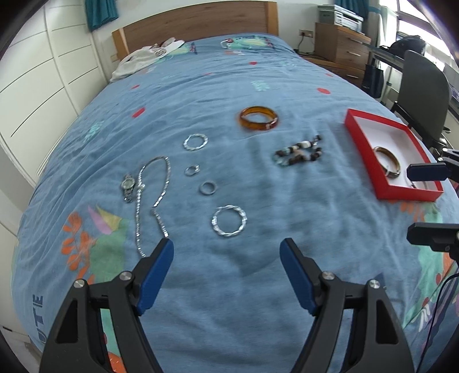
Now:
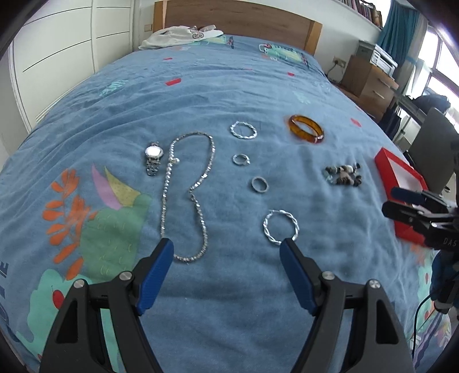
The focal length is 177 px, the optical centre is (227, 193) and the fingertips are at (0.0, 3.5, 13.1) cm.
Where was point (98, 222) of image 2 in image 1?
[98, 246]
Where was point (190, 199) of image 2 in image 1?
[153, 215]
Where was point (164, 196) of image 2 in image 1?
[137, 216]
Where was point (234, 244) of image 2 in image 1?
[188, 242]
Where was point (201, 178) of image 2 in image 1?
[161, 195]
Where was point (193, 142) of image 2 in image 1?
[154, 166]
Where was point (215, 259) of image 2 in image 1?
[175, 256]
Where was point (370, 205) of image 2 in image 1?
[333, 175]
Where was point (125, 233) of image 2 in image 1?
[115, 249]
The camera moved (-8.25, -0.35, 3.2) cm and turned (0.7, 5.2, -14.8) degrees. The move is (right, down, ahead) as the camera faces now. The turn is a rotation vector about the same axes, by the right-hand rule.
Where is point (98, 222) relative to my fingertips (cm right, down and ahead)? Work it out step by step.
In image 1: (98, 246)
Lens distortion: too large to triangulate
Estimated depth: about 14.8 cm
Right of the camera: about -13.6 cm
Down from the camera: about 3.1 cm
From the fingertips = (right, down, depth) - fingertips = (-13.6, 3.1, 14.8) - (0.0, 3.5, 13.1) = (-13.6, -0.4, 1.7) cm
Between the fingers? no
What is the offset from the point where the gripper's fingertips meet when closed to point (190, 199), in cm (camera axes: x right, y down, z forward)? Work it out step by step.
In image 1: (153, 215)
Lens distortion: too large to triangulate
Estimated depth: about 17.9 cm
Right of the camera = (x - centre x) * depth / focal length = (190 - 227) * 17.9 / 177 = -3.7 cm
Down from the camera = (y - centre y) * depth / focal length = (199 - 193) * 17.9 / 177 = 0.6 cm
From the fingertips = (right, down, depth) - fingertips = (-3.7, 0.6, 17.9) - (0.0, 3.5, 13.1) = (-3.7, -2.9, 4.8) cm
Between the fingers? no
